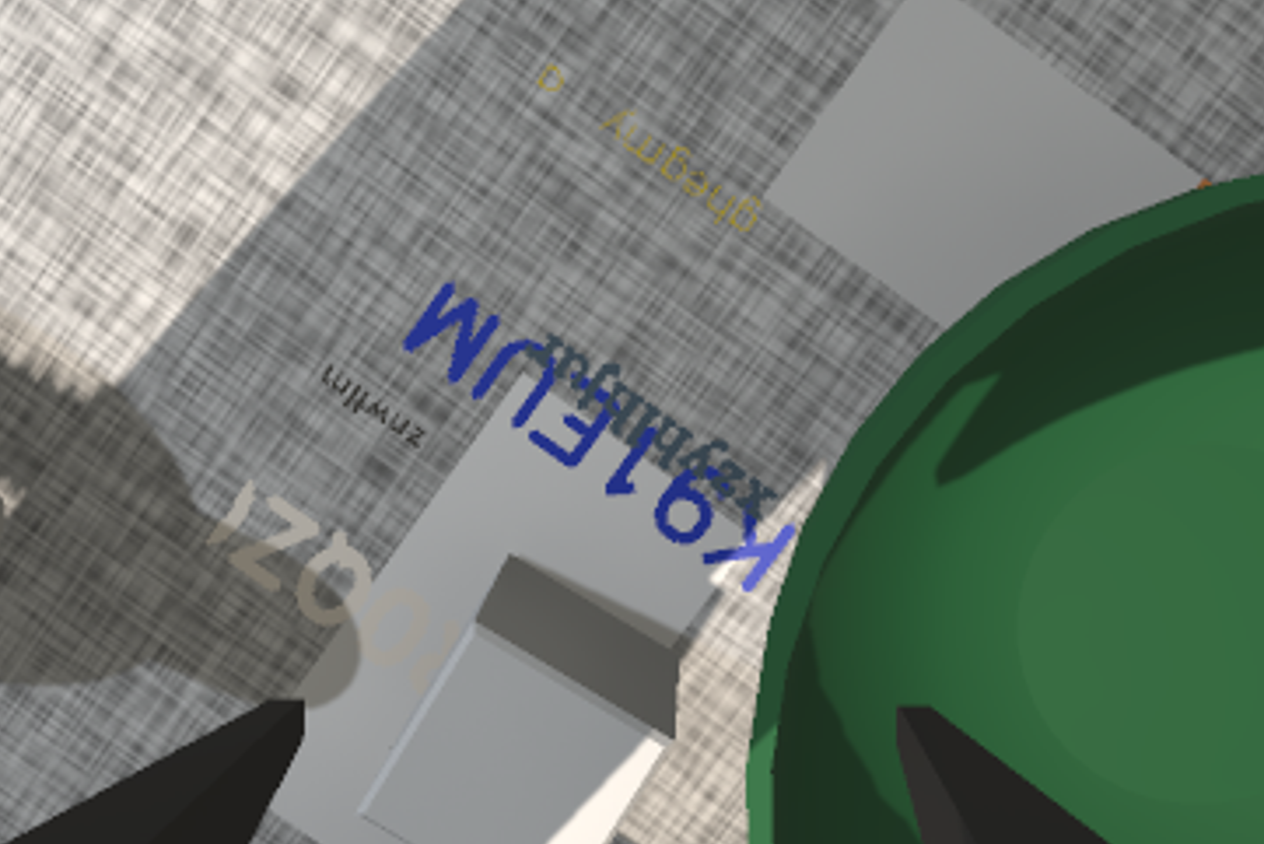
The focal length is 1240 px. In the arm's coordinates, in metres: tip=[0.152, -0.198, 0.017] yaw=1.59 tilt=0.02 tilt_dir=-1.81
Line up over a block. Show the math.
Block: pixel (530, 740)
Where the gripper would land: (634, 550)
Offset right in the image ≈ -0.013 m
Offset up in the image ≈ -0.018 m
Image right, in the arm's axes = (cos(yaw), sin(yaw)) = (cos(1.59), sin(1.59)) = (-0.019, 1.000)
Image up, in the arm's axes = (-sin(yaw), cos(yaw)) = (-1.000, -0.019)
Move = offset right * image right + offset up * image up = -0.013 * (-0.019, 1.000) + (-0.018) * (-1.000, -0.019) = (0.018, -0.013) m
Target = tip + move = (0.152, -0.198) + (0.018, -0.013) = (0.170, -0.211) m
Length of the move = sqrt(0.018^2 + (-0.013)^2) = 0.022 m
Already lined up (within 0.02 m)? 0.022 >= 0.02, so no
